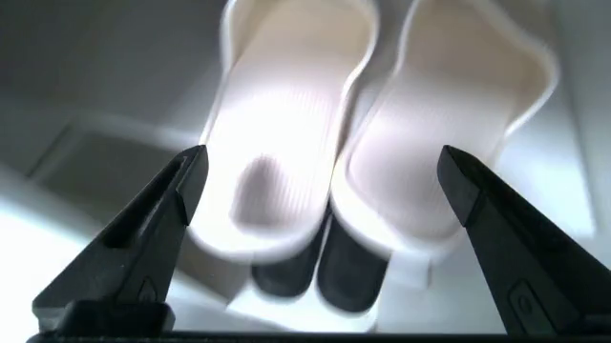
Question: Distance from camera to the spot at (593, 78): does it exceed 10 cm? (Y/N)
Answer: Y.

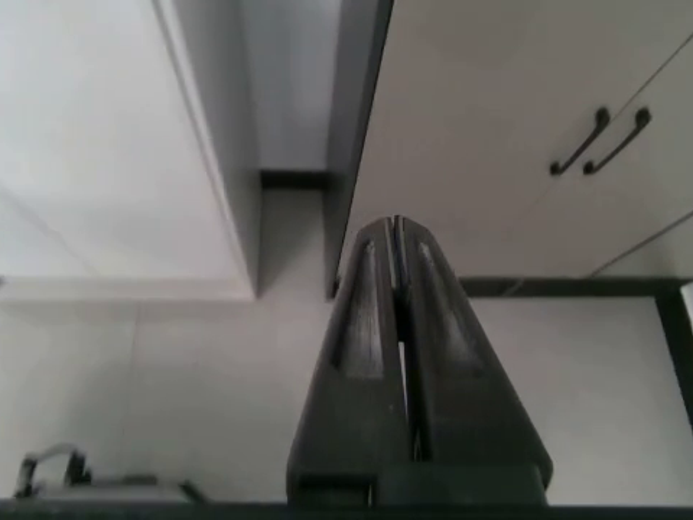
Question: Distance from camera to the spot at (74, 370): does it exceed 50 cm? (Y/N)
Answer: Y.

